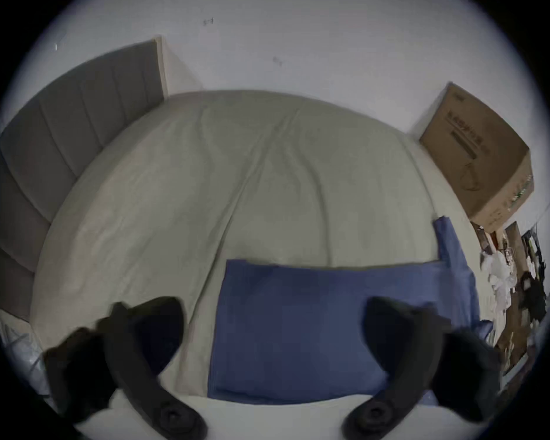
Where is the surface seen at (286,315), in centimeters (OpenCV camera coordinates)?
(1.4, 11.6, 18.1)

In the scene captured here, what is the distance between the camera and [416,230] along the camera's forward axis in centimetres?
28.3

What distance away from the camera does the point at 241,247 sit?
0.736 ft

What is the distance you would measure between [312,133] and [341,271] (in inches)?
15.34

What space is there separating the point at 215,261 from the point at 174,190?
0.16 meters

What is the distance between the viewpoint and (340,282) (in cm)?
20.9

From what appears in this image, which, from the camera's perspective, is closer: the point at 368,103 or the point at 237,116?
the point at 237,116

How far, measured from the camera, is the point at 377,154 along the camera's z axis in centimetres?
43.3

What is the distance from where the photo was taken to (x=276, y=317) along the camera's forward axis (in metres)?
0.18

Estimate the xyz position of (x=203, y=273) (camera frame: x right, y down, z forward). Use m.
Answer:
(-0.092, 0.069, 0.198)

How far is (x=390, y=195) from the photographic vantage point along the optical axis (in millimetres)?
328

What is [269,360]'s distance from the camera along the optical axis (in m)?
0.15

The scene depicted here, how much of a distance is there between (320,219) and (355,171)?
18.4 cm

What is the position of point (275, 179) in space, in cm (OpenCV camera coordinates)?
(0.0, -7.5, 30.3)

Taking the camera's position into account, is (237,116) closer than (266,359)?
No

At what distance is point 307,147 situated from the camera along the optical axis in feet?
1.25

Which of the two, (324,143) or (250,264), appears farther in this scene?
(324,143)

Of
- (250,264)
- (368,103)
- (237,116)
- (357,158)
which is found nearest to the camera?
(250,264)

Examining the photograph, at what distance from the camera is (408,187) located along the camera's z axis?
367 millimetres

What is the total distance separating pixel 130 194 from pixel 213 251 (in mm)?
232

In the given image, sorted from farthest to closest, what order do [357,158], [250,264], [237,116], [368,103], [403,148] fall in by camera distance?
[368,103] → [403,148] → [237,116] → [357,158] → [250,264]

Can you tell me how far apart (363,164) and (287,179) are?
0.23 meters

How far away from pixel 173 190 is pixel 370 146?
1.855 ft
